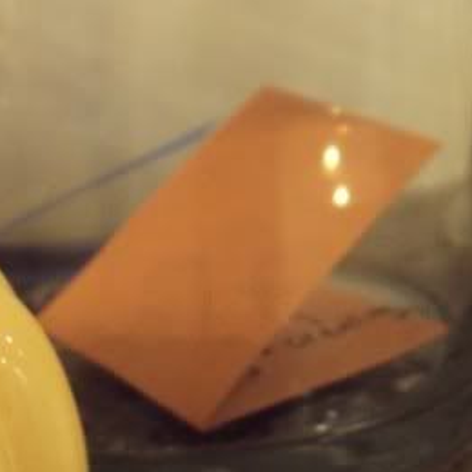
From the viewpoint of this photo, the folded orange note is 45cm away.
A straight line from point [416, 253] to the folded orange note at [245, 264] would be 8cm long.
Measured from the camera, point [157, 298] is 45cm away.
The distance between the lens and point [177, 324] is 44cm.
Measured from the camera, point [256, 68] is 55cm away.
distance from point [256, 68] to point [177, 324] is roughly 12cm
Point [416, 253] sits 51cm from the camera.
